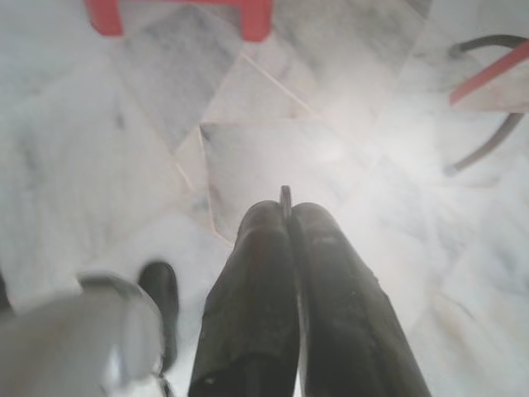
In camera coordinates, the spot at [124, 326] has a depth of 251 mm.
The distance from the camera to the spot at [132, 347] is 253 mm.
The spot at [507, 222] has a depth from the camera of 745 mm.
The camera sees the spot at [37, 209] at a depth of 593 mm.
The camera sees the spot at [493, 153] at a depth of 759 mm.
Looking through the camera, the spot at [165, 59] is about 651 mm away.
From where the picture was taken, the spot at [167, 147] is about 636 mm away.
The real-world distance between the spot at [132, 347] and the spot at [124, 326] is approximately 17 mm.
